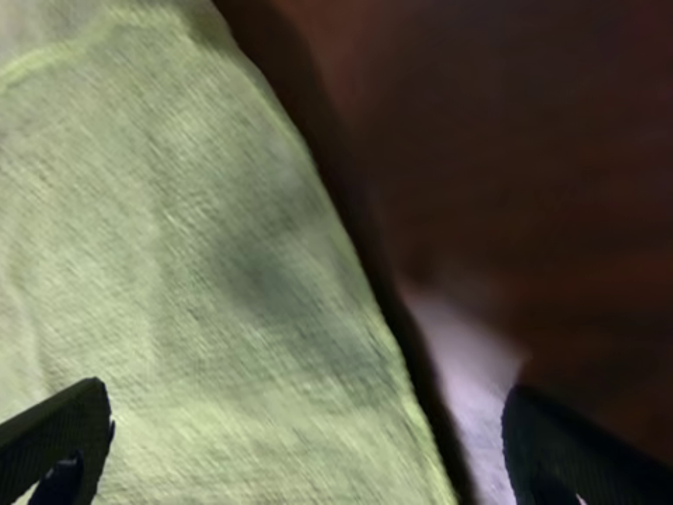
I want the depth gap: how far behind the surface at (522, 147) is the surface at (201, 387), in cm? 4.5 centimetres
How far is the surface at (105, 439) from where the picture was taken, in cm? 9.2 centimetres
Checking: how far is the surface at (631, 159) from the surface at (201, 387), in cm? 11.9 centimetres
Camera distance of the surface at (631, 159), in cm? 8.1 centimetres
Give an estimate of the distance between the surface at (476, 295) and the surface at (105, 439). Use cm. 8.3 centimetres
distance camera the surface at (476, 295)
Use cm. 9.6 centimetres
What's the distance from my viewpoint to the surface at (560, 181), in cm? 8.6 centimetres
